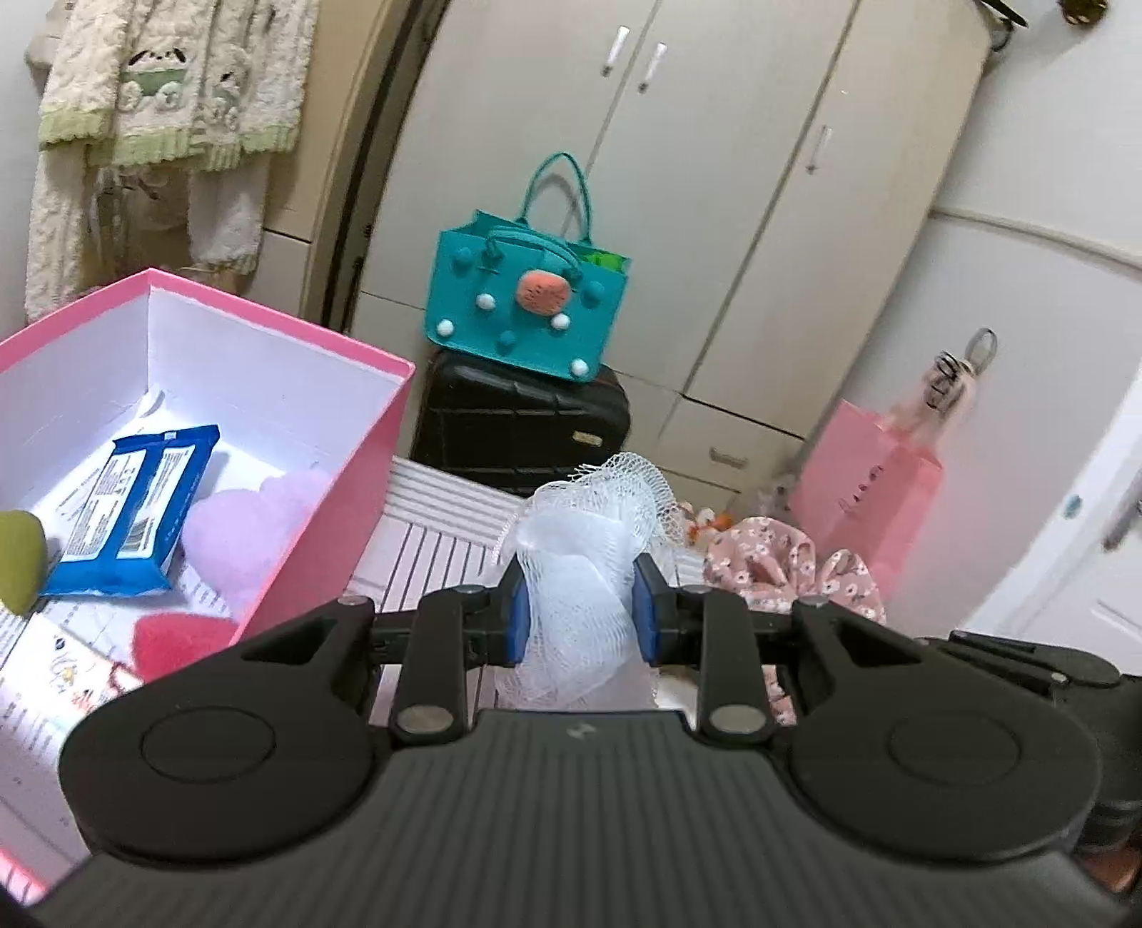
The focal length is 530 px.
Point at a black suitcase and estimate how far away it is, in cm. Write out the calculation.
Pixel: (522, 422)
Opposite edges: (420, 414), (625, 439)
Span in the image = √((625 - 420)² + (439 - 414)²) = 207 px
Physical span ≈ 34.8 cm
Distance from the camera = focal length × physical span / span in the image = 530 × 34.8 / 207 = 89.1 cm
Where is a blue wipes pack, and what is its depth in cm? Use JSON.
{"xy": [136, 515], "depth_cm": 20.1}
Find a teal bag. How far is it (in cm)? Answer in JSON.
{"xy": [529, 308], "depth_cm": 77.8}
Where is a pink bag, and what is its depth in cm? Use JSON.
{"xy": [864, 486], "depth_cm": 84.1}
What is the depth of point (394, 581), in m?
0.29
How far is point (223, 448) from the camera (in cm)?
29.7
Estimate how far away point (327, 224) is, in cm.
101.8
